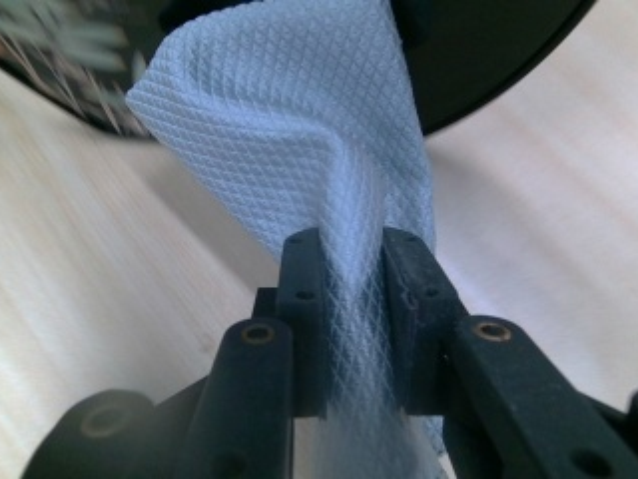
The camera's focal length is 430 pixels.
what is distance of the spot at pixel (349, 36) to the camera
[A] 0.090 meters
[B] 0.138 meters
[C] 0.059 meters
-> [A] 0.090 meters
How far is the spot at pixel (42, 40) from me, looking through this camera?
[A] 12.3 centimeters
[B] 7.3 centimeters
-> [A] 12.3 centimeters
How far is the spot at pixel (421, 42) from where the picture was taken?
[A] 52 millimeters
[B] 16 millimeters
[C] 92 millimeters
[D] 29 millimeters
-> [C] 92 millimeters
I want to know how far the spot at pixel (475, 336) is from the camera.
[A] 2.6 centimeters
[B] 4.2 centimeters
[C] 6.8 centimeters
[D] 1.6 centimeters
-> [C] 6.8 centimeters
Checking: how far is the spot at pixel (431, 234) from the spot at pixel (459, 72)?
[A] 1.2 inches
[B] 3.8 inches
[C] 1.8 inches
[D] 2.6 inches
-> [C] 1.8 inches
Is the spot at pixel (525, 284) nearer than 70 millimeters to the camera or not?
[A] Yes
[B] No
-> [B] No
